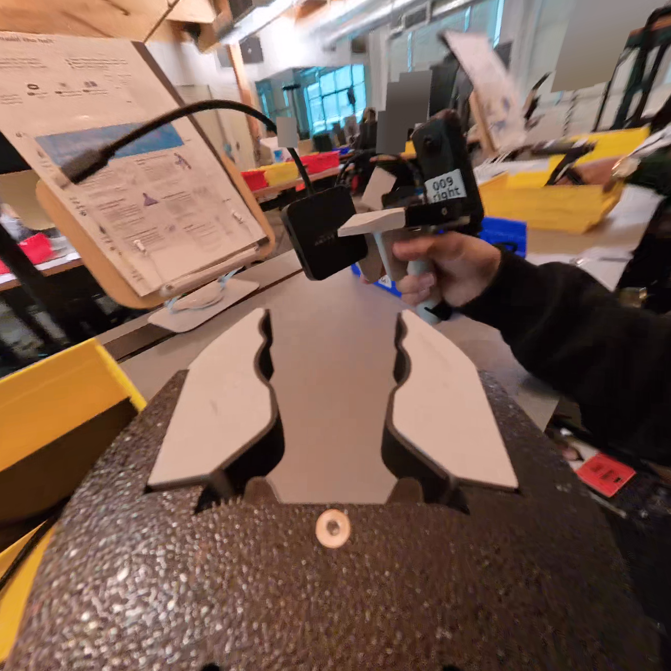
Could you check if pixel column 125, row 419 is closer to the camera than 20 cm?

Nope.

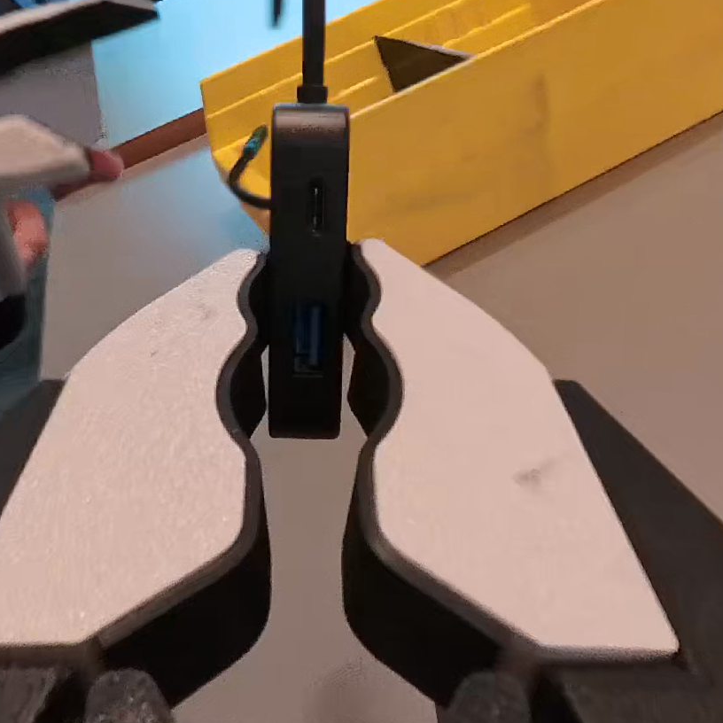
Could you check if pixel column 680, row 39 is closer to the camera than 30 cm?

Nope.

